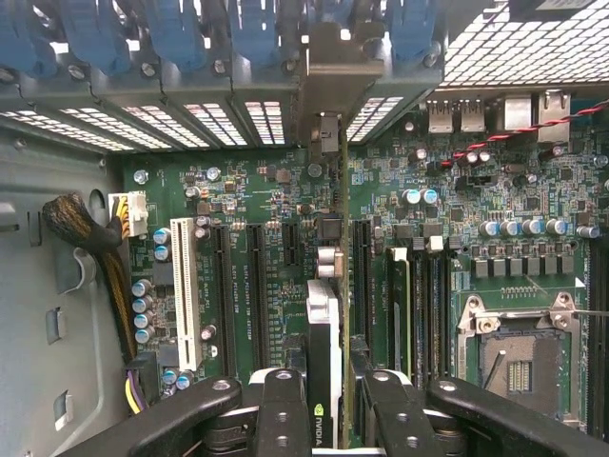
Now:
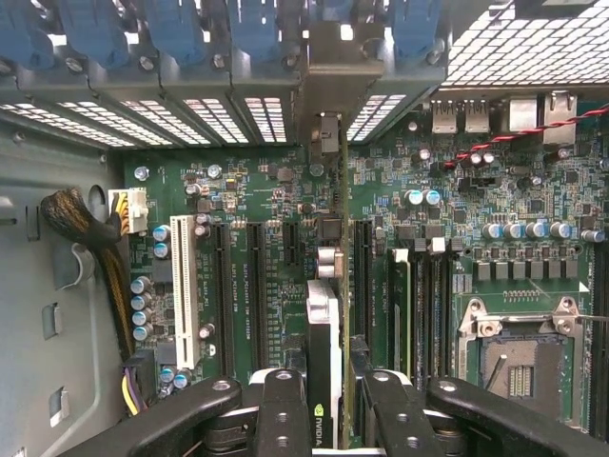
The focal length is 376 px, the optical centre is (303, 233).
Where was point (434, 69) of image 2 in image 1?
[431, 72]
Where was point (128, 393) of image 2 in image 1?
[132, 396]
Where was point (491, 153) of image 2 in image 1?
[487, 152]
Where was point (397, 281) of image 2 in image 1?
[396, 279]
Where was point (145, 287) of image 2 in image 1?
[146, 289]
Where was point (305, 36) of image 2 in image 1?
[305, 41]
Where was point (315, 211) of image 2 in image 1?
[314, 212]
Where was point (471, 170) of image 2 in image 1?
[467, 169]
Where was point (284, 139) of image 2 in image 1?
[282, 141]
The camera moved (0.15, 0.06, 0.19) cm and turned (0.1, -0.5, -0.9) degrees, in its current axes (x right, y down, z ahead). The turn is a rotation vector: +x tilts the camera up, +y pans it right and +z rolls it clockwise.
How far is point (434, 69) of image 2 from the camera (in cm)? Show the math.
Match in image 1: (431, 72)
Lens distortion: small
Corrected for the turn = (431, 72) rotated by (-0.1, 0.5, 0.9) degrees = (437, 74)
Disparity in y = 74 - 69 = 5 px, too small to triangulate
Estimated depth ≈ 10.7 cm
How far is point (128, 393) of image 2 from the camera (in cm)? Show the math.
Match in image 1: (132, 396)
Lens distortion: small
Corrected for the turn = (132, 396) rotated by (-0.1, 0.5, 0.9) degrees = (133, 393)
Disparity in x = 133 - 128 = 5 px, too small to triangulate
Estimated depth ≈ 19.0 cm
